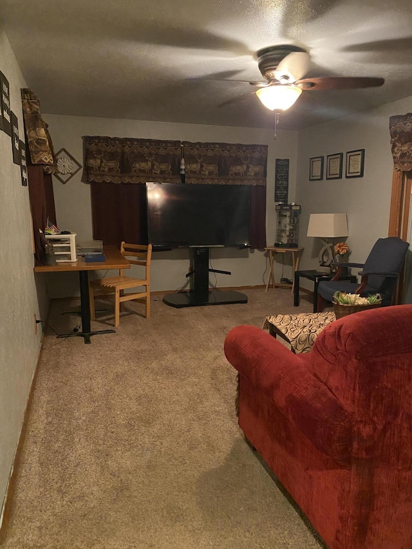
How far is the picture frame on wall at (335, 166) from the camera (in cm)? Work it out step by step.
Opposite edges: (334, 153), (334, 179)
True size ≈ 33.6 cm
Size in the image = 179 - 153 = 26 px
Focal length ≈ 400 px
Distance = focal length × true size / size in the image = 400 × 33.6 / 26 = 516.9 cm
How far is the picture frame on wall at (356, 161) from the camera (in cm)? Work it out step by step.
Opposite edges: (355, 150), (354, 178)
True size ≈ 33.6 cm
Size in the image = √((355 - 354)² + (178 - 150)²) = 28 px
Distance = focal length × true size / size in the image = 400 × 33.6 / 28 = 480.0 cm
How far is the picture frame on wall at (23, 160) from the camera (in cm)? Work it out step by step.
Opposite edges: (21, 141), (25, 186)
True size ≈ 35.2 cm
Size in the image = √((25 - 21)² + (186 - 141)²) = 45 px
Distance = focal length × true size / size in the image = 400 × 35.2 / 45 = 312.9 cm
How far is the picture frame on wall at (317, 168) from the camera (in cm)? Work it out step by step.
Opposite edges: (317, 156), (316, 181)
True size ≈ 34.0 cm
Size in the image = √((317 - 316)² + (181 - 156)²) = 25 px
Distance = focal length × true size / size in the image = 400 × 34.0 / 25 = 544.0 cm
